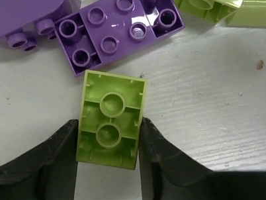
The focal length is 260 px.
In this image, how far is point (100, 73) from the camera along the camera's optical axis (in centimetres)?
13.0

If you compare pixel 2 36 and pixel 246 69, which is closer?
pixel 2 36

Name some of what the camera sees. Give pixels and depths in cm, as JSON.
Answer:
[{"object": "upside-down lime brick", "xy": [110, 118], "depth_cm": 13.5}, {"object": "purple flat brick", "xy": [120, 22], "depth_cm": 13.3}]

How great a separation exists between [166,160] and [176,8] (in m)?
0.082

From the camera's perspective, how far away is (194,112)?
15.7cm

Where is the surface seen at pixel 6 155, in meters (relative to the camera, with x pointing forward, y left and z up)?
(0.155, 0.077, -0.034)

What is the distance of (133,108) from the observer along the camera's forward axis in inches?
5.30

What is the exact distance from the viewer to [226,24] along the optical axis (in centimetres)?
15.4

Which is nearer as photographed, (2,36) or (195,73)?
(2,36)

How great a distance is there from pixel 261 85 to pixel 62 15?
12.1 cm

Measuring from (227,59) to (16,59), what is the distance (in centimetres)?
12.6

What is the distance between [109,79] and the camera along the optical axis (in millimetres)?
133

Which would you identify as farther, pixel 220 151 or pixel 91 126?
pixel 220 151

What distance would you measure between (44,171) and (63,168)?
0.024 m

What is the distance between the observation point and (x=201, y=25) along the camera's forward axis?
154mm

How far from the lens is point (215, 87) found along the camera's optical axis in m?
0.156

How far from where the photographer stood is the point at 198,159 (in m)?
0.159

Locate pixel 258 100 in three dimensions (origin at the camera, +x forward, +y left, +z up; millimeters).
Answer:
(158, -75, -1)
